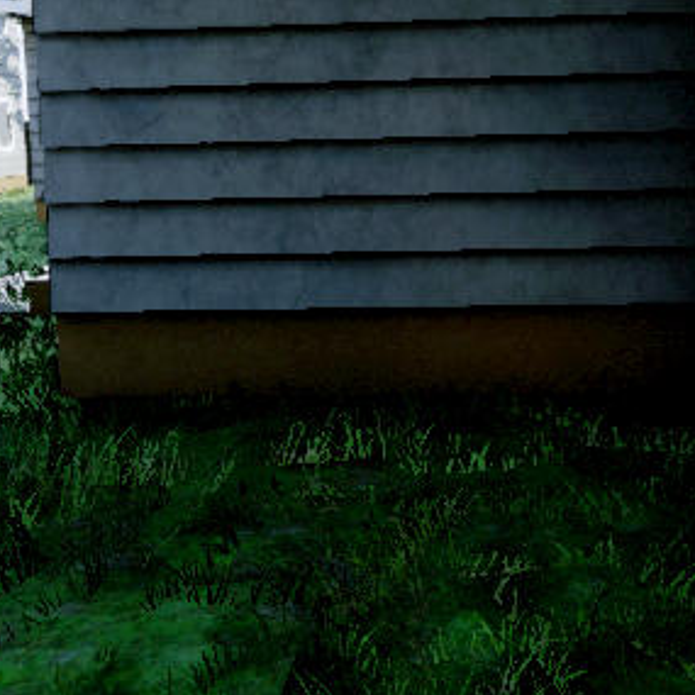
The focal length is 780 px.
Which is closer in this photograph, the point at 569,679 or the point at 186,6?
the point at 569,679

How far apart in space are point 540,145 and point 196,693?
2.33m

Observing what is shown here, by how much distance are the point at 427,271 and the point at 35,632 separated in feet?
6.30

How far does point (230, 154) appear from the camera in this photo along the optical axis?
3457 mm

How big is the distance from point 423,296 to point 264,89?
3.77 feet

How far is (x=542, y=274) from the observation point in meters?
3.34

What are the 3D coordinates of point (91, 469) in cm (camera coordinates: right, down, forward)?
(-90, 40, 312)

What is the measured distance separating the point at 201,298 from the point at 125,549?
4.22 feet

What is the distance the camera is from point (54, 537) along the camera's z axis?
9.25ft

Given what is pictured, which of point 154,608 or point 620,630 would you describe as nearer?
point 620,630

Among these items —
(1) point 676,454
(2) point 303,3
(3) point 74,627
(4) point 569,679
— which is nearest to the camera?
(4) point 569,679

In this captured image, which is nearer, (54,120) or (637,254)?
(637,254)

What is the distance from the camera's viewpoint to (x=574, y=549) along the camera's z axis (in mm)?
2363

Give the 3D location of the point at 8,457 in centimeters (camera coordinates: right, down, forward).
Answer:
(-139, 41, 365)

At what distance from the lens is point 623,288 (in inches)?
130

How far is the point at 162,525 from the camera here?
283 cm

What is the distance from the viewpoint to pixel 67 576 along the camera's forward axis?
2.43 meters

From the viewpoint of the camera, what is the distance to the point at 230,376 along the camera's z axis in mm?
3748

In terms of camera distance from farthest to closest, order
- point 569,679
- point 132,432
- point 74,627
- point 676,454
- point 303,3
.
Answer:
point 132,432
point 303,3
point 676,454
point 74,627
point 569,679

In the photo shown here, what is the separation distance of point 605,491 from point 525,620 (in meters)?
0.77

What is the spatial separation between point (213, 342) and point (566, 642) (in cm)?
225

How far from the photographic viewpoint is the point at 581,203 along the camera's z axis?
3.23m

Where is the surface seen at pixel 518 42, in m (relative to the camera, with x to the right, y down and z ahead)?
(0.72, -1.30, 3.09)
